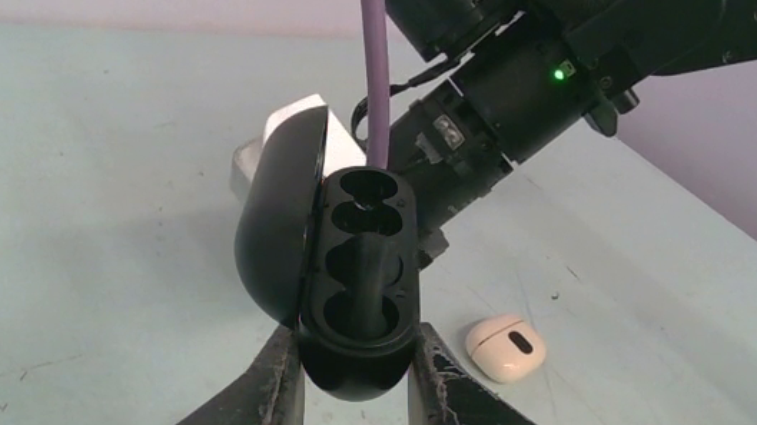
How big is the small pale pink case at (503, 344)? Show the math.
Physical size ≈ 4.4 cm
Edges: (483, 320), (527, 373)
Apparent size = √((527 − 483)² + (373 − 320)²) = 69 px
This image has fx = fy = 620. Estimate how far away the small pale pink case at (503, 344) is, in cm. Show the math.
Distance from the camera = focal length × physical size / apparent size = 620 × 4.4 / 69 = 39.5 cm
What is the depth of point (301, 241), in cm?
11.7
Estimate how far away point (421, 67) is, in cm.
77.8
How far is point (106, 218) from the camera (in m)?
0.41
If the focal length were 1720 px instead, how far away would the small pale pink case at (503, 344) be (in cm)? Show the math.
Distance from the camera = focal length × physical size / apparent size = 1720 × 4.4 / 69 = 109.7 cm
